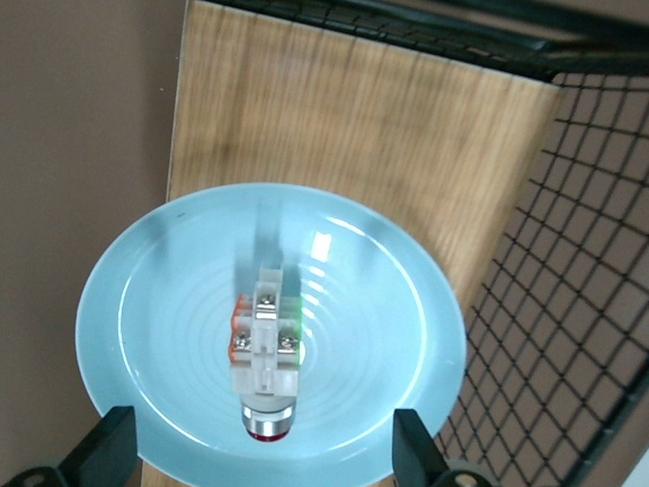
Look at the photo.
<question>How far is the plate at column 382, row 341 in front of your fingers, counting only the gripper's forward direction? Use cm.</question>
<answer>5.7 cm</answer>
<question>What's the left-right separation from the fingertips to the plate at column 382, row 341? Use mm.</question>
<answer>Right 56 mm</answer>
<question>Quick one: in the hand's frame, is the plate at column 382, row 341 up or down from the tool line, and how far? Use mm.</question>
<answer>Up 20 mm</answer>
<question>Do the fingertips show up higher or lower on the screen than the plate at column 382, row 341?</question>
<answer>Lower</answer>
